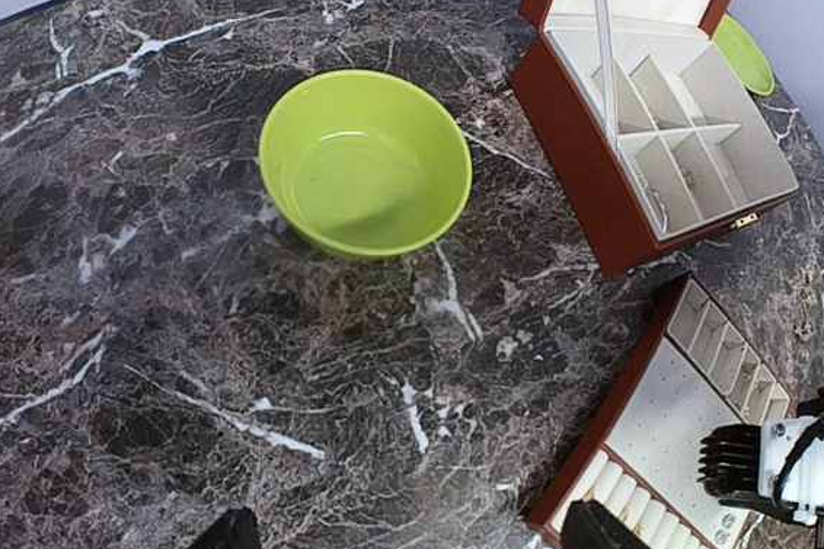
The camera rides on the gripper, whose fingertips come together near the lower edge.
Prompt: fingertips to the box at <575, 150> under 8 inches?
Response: no

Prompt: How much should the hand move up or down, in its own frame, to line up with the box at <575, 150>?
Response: 1.2 inches up

